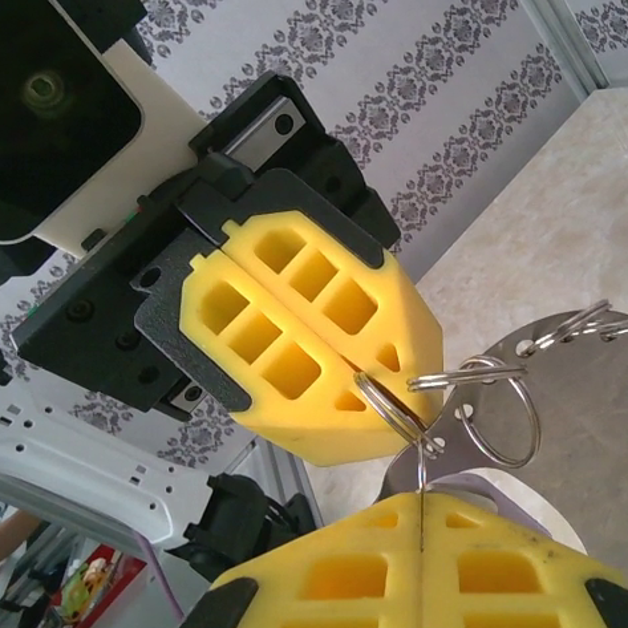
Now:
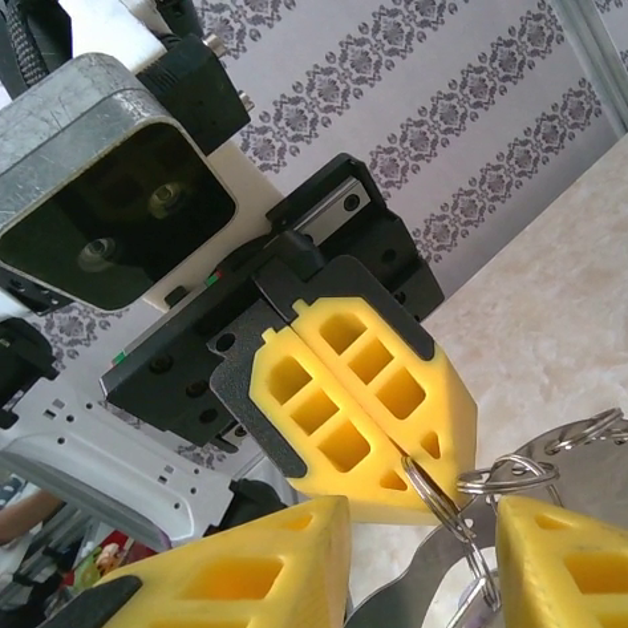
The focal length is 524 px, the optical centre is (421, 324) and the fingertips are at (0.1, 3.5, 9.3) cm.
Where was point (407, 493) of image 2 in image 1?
[367, 413]
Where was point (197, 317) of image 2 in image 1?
[115, 255]
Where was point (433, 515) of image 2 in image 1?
[397, 435]
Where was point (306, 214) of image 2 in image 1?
[234, 140]
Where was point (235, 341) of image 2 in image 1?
[161, 275]
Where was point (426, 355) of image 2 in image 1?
[375, 262]
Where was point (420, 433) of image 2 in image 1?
[375, 347]
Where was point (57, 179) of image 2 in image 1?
out of view
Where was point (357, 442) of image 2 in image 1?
[306, 365]
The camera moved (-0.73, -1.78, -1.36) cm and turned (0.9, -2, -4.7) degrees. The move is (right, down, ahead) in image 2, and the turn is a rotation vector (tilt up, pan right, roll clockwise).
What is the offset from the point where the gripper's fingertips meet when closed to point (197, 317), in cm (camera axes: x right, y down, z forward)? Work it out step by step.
In image 1: (115, 255)
Lens distortion: small
With the camera's turn undone = (115, 255) rotated by (-0.9, 2, 4.7) degrees = (146, 241)
Parallax in y = 241 - 317 = -76 px
Pixels from centre = 241 - 324 = -83 px
Depth = (focal length * move down - pixels from centre * move ahead) / parallax = (524 * (-1.78) - (-83) * (-1.36)) / (-76) = (-932.72 - 112.88) / (-76) = -1045.6 / (-76) = 13.8 cm
Right of the camera = (x - centre x) * depth / focal length = (197 - 421) * 13.8 / 524 = -5.9 cm
Down from the camera = (y - centre y) * depth / focal length = (317 - 324) * 13.8 / 524 = -0.2 cm
Offset = (right, down, depth) - fingertips = (-5.9, -0.2, 13.8) - (0.1, 3.5, 9.3) = (-6.0, -3.7, 4.5) cm
Between the fingers? no
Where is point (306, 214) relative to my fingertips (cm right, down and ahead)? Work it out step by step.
In image 1: (234, 140)
Lens distortion: small
With the camera's turn undone = (234, 140) rotated by (-0.9, 2, 4.7) degrees = (270, 138)
Parallax in y = 138 - 214 = -76 px
Pixels from centre = 138 - 324 = -186 px
Depth = (focal length * move down - pixels from centre * move ahead) / parallax = (524 * (-1.78) - (-186) * (-1.36)) / (-76) = (-932.72 - 252.96) / (-76) = -1185.68 / (-76) = 15.6 cm
Right of the camera = (x - centre x) * depth / focal length = (306 - 421) * 15.6 / 524 = -3.4 cm
Down from the camera = (y - centre y) * depth / focal length = (214 - 324) * 15.6 / 524 = -3.3 cm
Offset = (right, down, depth) - fingertips = (-3.4, -3.3, 15.6) - (0.1, 3.5, 9.3) = (-3.5, -6.8, 6.3) cm
Between the fingers? no
